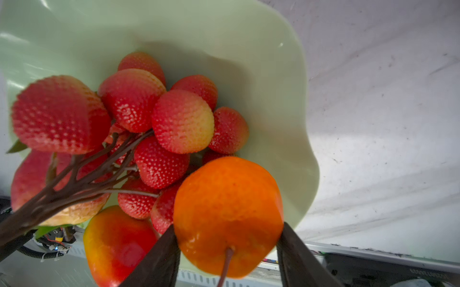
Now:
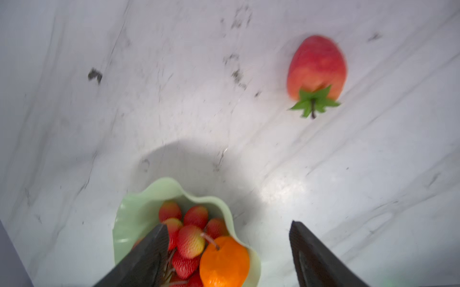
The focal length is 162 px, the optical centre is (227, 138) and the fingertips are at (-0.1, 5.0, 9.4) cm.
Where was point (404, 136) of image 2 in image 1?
out of view
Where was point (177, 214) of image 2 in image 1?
[156, 73]
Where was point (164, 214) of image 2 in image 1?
[130, 65]
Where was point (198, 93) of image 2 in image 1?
out of view
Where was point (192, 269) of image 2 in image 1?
[173, 175]
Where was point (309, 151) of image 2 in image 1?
out of view
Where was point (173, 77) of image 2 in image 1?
out of view
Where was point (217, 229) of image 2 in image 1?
[231, 130]
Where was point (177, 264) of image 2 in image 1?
[145, 160]
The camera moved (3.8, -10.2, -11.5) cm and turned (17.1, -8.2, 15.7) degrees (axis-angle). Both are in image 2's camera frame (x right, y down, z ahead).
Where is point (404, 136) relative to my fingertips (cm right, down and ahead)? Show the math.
Match in image 1: out of view, so can't triangulate
Depth ≈ 18.6 cm
Right of the camera = (x − centre x) × depth ÷ focal length = (404 − 227) × 18.6 ÷ 162 = 20.3 cm
Down from the camera = (y − centre y) × depth ÷ focal length = (136 − 138) × 18.6 ÷ 162 = -0.2 cm
From the fingertips = (right, down, depth) − fingertips = (20.3, -0.2, 18.6) − (-0.1, 5.0, 9.4) = (20.4, -5.2, 9.2) cm
Between the fingers? no
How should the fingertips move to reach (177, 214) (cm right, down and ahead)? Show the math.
Match in image 1: (156, 73)
Lens distortion: small, but non-square pixels can throw off triangulation
Depth ≈ 25.7 cm
Right of the camera ≈ -7.9 cm
Down from the camera ≈ 11.3 cm
From the fingertips = (right, down, depth) − fingertips = (-7.9, 11.3, 25.7) − (-0.1, 5.0, 9.4) = (-7.8, 6.3, 16.3) cm
Between the fingers? no
